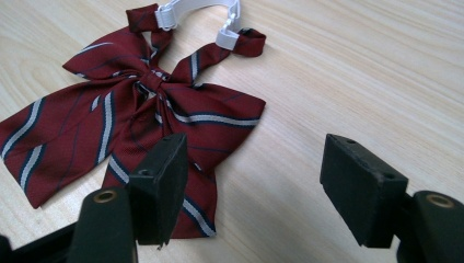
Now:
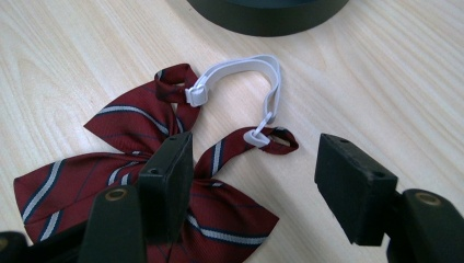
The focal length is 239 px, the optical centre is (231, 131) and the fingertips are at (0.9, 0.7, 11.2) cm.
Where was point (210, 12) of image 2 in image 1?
out of view
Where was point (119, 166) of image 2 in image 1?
[101, 92]
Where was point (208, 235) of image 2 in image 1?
[197, 120]
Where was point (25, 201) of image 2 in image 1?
[4, 139]
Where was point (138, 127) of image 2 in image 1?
[116, 54]
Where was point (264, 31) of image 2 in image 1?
out of view
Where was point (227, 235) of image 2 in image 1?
[216, 116]
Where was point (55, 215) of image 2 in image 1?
[37, 149]
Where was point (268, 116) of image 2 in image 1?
[232, 17]
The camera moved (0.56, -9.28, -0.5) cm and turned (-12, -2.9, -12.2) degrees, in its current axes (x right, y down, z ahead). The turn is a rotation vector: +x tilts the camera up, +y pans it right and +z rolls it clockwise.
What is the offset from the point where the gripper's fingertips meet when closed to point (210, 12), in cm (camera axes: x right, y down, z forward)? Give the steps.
Match in image 1: out of view, so can't triangulate
Depth: about 16.8 cm
Right of the camera = (x - centre x) * depth / focal length = (210 - 231) * 16.8 / 239 = -1.5 cm
Down from the camera = (y - centre y) * depth / focal length = (12 - 131) * 16.8 / 239 = -8.4 cm
From the fingertips = (right, down, depth) - fingertips = (-1.5, -8.4, 16.8) - (0.9, 0.7, 11.2) = (-2.4, -9.1, 5.6) cm
Between the fingers? no
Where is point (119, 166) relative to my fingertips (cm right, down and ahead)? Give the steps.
Match in image 1: (101, 92)
Lens distortion: small
Corrected for the turn = (101, 92) rotated by (12, 2.9, 12.2) degrees = (125, 13)
Parallax in y = 13 - 166 = -153 px
Pixels from centre = 13 - 131 = -118 px
Depth = (focal length * move down - pixels from centre * move ahead) / parallax = (239 * (-9.28) - (-118) * (-0.5)) / (-153) = (-2217.92 - 59) / (-153) = -2276.92 / (-153) = 14.9 cm
Right of the camera = (x - centre x) * depth / focal length = (119 - 231) * 14.9 / 239 = -7.0 cm
Down from the camera = (y - centre y) * depth / focal length = (166 - 131) * 14.9 / 239 = 2.2 cm
From the fingertips = (right, down, depth) - fingertips = (-7.0, 2.2, 14.9) - (0.9, 0.7, 11.2) = (-7.9, 1.5, 3.7) cm
Between the fingers? no
